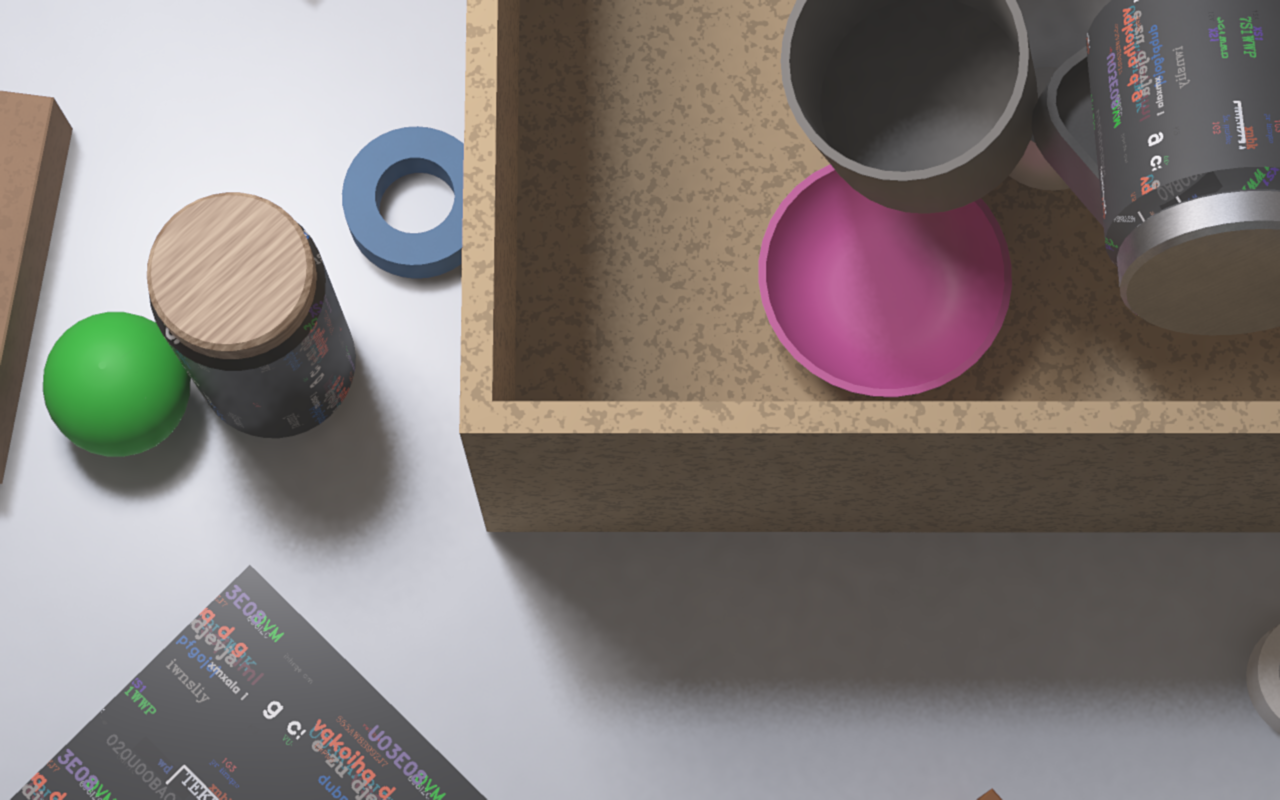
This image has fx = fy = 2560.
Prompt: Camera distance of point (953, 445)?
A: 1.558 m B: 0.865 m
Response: B

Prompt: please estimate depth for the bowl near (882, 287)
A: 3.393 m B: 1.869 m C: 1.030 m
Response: C

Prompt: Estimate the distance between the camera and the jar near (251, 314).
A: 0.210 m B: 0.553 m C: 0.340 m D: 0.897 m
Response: D

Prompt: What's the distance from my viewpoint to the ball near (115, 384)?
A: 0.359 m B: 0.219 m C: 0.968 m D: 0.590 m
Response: C

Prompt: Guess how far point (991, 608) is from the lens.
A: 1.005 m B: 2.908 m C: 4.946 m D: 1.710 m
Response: A

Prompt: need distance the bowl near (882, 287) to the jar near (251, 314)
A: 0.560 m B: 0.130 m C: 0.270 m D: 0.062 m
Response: C

